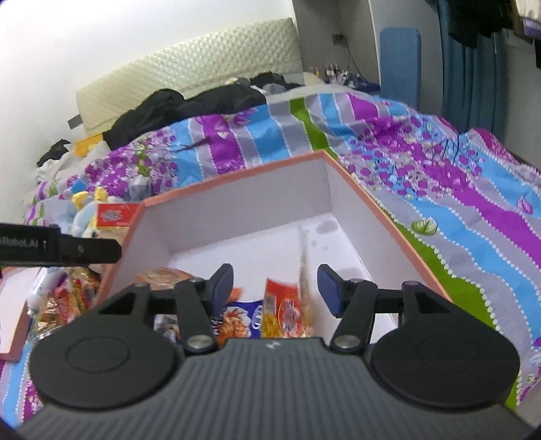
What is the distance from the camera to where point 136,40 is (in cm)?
138.9

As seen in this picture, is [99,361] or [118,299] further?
[118,299]

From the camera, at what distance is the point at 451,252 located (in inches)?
11.37

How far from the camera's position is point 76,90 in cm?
142.7

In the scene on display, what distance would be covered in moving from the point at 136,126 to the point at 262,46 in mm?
1254

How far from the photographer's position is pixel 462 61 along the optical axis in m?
1.318

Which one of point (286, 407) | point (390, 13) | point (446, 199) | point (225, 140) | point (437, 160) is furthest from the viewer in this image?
point (390, 13)

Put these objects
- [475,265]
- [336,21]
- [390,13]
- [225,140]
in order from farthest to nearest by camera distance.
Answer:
1. [336,21]
2. [390,13]
3. [225,140]
4. [475,265]

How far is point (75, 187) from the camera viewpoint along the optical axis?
2.034 ft

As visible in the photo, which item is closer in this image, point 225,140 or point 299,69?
point 225,140

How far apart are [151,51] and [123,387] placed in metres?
2.115

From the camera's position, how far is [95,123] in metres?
1.555

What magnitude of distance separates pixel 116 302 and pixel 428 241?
14.79 inches

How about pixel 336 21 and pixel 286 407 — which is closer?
pixel 286 407

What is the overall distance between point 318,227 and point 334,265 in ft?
0.287

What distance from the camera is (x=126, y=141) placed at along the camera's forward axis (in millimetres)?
807

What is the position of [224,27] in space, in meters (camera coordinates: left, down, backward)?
(0.385, -1.381, -1.517)

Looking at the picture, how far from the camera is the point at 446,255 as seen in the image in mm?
288

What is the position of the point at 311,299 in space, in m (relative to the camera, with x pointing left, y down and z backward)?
(-0.046, 0.112, -0.298)

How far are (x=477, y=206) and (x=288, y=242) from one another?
1.150 ft

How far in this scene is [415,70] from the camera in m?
1.158

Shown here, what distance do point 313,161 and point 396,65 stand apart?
1442 mm

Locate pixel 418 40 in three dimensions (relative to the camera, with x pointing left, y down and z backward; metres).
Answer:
(-0.826, -0.972, -1.023)
